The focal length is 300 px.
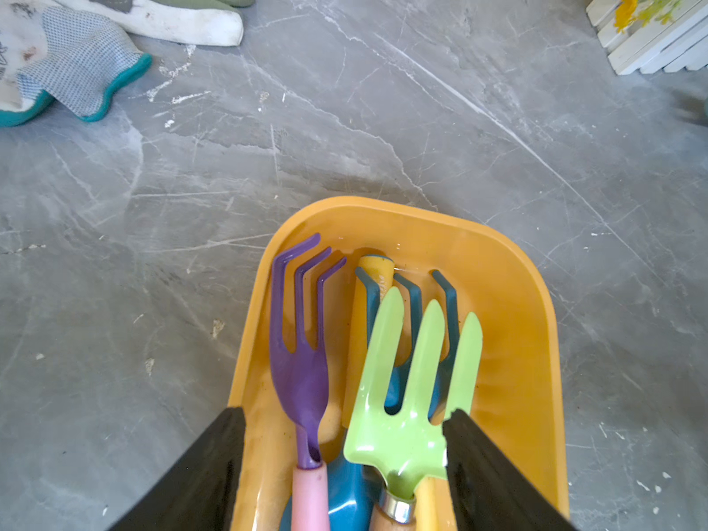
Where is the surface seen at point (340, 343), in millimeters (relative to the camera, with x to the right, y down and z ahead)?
(-10, 50, 206)

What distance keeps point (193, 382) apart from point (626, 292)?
35.5 centimetres

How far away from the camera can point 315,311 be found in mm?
203

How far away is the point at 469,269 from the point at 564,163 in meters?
0.18

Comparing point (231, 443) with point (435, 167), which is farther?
point (435, 167)

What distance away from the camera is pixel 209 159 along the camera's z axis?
0.22 metres

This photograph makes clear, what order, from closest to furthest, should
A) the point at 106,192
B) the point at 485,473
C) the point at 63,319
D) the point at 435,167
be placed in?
the point at 485,473
the point at 63,319
the point at 106,192
the point at 435,167

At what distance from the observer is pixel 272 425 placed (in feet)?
0.61

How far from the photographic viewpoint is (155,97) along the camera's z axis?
0.22 metres

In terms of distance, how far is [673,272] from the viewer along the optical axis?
0.956 ft

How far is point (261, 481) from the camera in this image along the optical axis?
0.18m

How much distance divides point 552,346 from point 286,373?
0.14 metres

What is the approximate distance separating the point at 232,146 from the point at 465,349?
0.697 ft

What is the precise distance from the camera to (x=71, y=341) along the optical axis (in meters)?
0.17

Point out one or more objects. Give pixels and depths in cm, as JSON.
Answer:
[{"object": "green rake", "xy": [399, 436], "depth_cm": 16.6}, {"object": "white fence planter", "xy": [671, 36], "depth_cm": 30.1}]

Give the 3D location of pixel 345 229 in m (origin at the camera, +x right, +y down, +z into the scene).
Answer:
(-0.006, -0.021, 0.182)

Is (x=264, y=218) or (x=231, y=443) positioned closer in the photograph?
(x=231, y=443)

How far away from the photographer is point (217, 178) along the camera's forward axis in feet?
0.70
